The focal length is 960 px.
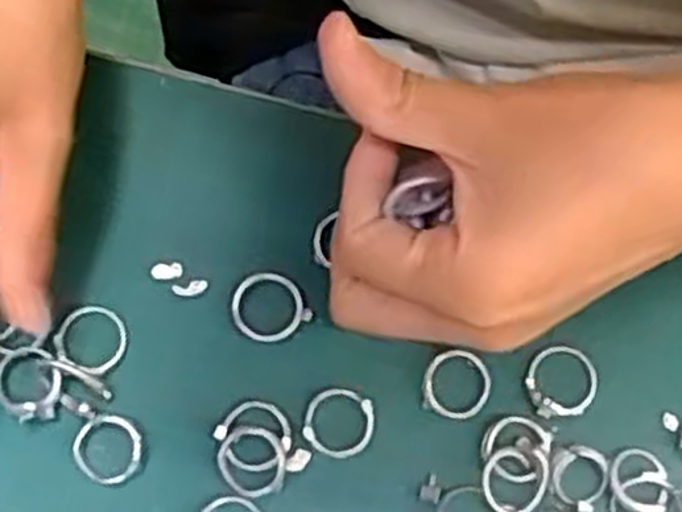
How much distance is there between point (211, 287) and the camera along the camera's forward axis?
0.304 meters

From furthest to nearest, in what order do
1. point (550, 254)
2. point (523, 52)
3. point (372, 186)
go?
point (523, 52) → point (372, 186) → point (550, 254)

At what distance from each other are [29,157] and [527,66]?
0.707 feet

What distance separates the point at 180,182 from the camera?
31.8 cm

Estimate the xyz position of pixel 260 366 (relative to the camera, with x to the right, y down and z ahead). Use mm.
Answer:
(-25, 34, 296)

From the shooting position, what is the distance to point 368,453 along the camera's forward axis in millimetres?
293

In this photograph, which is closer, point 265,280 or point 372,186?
point 372,186

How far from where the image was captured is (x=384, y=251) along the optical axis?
244 mm

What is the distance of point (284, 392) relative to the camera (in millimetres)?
294

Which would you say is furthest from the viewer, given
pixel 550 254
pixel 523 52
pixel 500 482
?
pixel 523 52

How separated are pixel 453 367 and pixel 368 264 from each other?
6.4cm

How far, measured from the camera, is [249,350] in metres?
0.297

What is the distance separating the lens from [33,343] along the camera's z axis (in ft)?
0.975

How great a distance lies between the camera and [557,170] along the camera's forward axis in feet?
0.758

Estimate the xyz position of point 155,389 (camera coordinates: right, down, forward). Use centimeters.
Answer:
(-5.7, 4.1, 29.6)

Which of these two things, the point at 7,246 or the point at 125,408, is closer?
the point at 7,246

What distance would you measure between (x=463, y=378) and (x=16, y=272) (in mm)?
134

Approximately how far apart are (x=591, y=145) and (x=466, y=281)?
0.044 meters

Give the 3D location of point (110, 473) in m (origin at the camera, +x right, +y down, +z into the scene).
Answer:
(-0.069, 0.065, 0.290)

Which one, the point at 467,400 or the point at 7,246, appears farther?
the point at 467,400

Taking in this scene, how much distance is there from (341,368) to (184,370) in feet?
0.158

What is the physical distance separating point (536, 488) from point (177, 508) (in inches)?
4.19

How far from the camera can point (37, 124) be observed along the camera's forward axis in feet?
0.844
